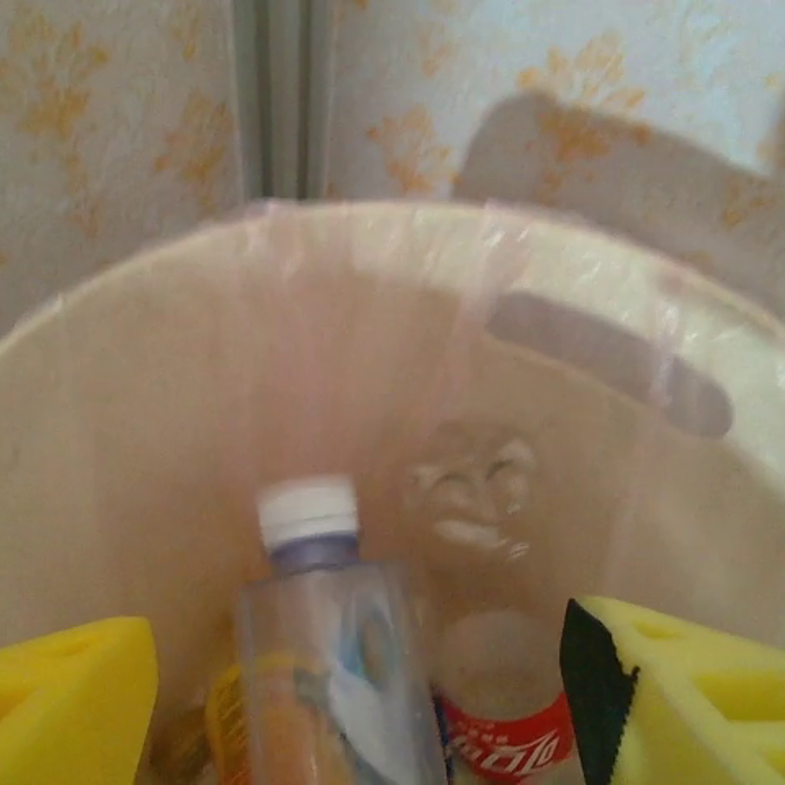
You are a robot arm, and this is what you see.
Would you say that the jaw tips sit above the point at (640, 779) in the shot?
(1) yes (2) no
1
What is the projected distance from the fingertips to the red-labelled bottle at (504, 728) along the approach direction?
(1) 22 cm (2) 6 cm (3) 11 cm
3
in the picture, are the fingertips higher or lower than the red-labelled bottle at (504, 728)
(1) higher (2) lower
1
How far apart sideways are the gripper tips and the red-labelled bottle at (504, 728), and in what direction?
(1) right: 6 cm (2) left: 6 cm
1
